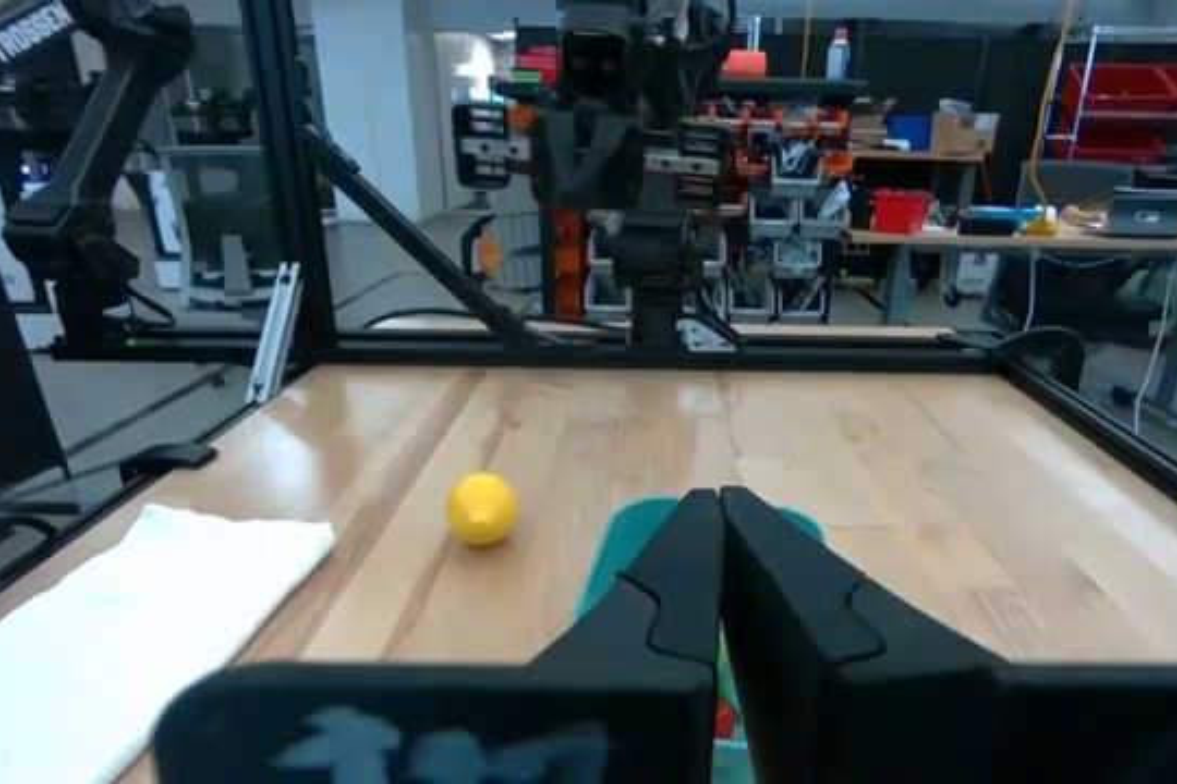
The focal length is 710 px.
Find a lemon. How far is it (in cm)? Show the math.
Pixel: (480, 497)
Endpoints: (481, 473), (481, 545)
Span in the image = 545 - 473 = 72 px
Actual span ≈ 4.2 cm
Distance = focal length * actual span / span in the image = 710 * 4.2 / 72 = 41.4 cm
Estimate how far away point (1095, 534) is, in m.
0.446
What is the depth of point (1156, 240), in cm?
226.3
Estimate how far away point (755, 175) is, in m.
2.183
